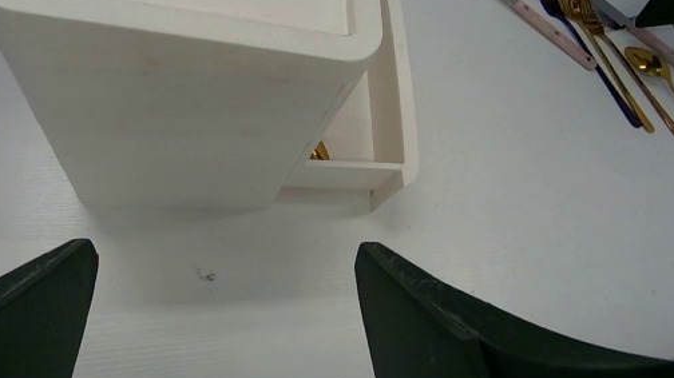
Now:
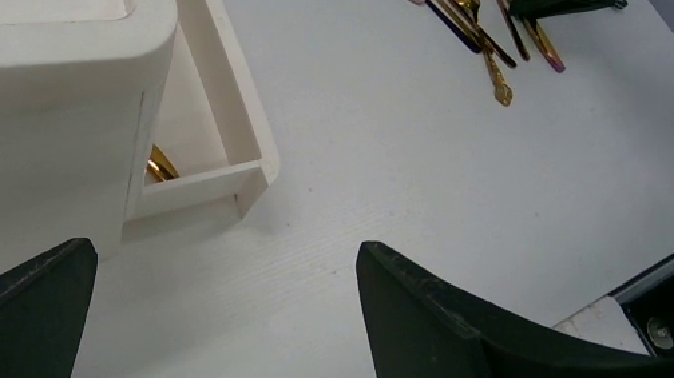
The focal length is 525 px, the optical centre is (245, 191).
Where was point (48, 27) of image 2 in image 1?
[303, 31]
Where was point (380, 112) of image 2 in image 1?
[520, 157]
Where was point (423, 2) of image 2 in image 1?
[593, 68]
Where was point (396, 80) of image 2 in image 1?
[544, 133]
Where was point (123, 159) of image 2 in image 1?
[309, 129]
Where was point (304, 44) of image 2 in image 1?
[466, 82]
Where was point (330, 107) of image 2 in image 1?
[475, 141]
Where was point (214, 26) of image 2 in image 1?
[393, 50]
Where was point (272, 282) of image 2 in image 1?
hidden
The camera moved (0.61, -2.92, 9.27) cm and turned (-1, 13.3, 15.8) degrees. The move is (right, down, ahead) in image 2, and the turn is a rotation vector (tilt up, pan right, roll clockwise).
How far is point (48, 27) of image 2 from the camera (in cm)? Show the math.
Match in image 1: (303, 31)
Lens distortion: small
With the camera's turn undone = (303, 31) rotated by (1, -13.3, -15.8) degrees = (134, 26)
Disparity in x = 134 - 48 = 86 px
Pixels from centre = 134 - 245 = -111 px
Depth = (focal length × move right - pixels from centre × move ahead) / disparity = (525 × 0.61 - (-111) × 9.27) / 86 = (320.25 - (-1028.97)) / 86 = 1349.22 / 86 = 15.7 cm
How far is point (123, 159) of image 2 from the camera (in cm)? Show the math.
Match in image 1: (309, 129)
Lens distortion: small
With the camera's turn undone = (309, 129) rotated by (1, -13.3, -15.8) degrees = (167, 121)
Disparity in x = 167 - 123 = 44 px
Pixels from centre = 167 - 245 = -78 px
Depth = (focal length × move right - pixels from centre × move ahead) / disparity = (525 × 0.61 - (-78) × 9.27) / 44 = (320.25 - (-723.06)) / 44 = 1043.31 / 44 = 23.7 cm
